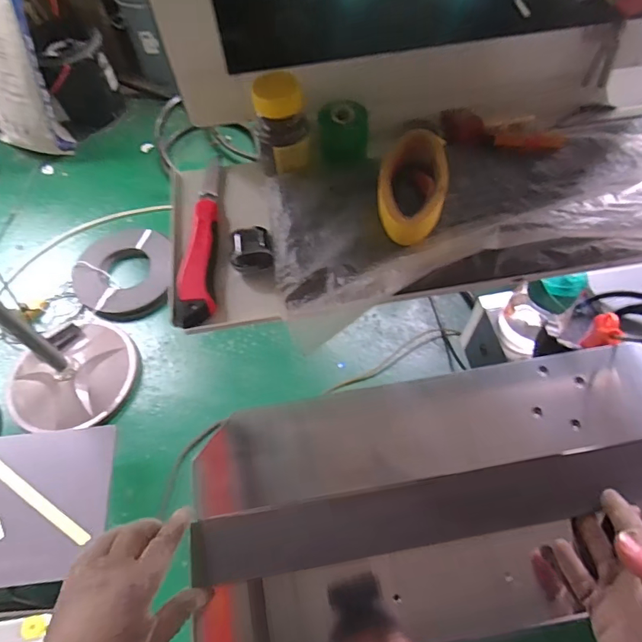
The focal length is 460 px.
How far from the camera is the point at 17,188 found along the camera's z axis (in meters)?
2.08

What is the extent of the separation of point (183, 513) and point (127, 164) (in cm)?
204.0

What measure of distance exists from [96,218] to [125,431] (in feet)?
3.24

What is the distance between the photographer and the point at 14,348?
5.329 feet

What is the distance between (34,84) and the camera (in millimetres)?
1920

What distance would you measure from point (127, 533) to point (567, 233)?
1.515 feet

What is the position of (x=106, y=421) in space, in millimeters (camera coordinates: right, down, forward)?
(-674, 316, 1453)

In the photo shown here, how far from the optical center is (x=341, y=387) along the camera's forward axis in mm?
1574

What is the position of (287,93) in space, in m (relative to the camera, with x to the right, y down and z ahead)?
(-0.032, -0.218, 0.441)

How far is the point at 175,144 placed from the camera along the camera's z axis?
205.5 centimetres

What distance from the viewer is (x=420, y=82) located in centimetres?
57.8

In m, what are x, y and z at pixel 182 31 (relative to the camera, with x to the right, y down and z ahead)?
(-0.139, -0.290, 0.463)

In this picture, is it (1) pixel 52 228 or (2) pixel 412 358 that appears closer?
(2) pixel 412 358

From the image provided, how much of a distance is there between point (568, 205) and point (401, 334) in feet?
4.04

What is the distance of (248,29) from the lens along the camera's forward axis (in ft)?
1.47

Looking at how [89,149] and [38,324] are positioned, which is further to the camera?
[89,149]

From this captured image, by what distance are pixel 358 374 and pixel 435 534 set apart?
3.619ft

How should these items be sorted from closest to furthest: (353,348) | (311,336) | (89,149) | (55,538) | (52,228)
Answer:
(311,336) → (55,538) → (353,348) → (52,228) → (89,149)

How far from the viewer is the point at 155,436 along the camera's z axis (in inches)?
56.64

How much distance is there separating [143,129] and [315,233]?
85.24 inches

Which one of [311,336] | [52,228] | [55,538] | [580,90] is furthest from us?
[52,228]

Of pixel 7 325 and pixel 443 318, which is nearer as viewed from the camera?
pixel 7 325

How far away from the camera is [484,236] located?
376mm
